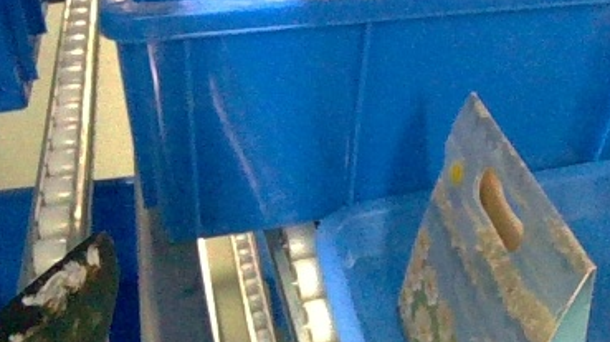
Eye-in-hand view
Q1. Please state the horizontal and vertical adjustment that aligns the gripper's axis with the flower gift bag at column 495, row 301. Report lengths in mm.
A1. Right 59 millimetres, down 149 millimetres

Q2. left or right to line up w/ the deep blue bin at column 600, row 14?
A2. Right

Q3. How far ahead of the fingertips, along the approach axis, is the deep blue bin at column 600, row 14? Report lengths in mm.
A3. Around 305 millimetres

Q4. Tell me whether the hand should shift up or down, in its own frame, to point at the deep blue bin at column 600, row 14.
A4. Down

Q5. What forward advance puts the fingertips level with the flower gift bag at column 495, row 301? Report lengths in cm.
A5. Around 12.5 centimetres

